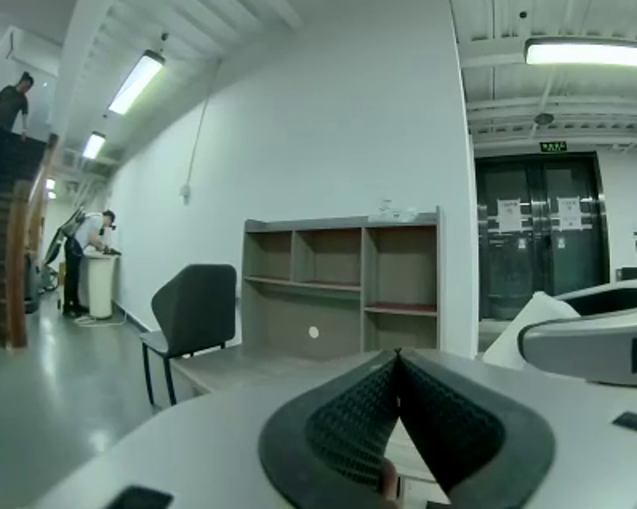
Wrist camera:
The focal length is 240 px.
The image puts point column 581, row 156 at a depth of one hundred eighty-six centimetres.
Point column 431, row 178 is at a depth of seventy-eight centimetres.
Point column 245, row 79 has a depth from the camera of one hundred fifty-four centimetres.
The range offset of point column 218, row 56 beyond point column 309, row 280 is seventy-eight centimetres.
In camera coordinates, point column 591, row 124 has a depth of one hundred forty-six centimetres.
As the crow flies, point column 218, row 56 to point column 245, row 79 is sixty-eight centimetres.
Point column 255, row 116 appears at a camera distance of one hundred forty-one centimetres.
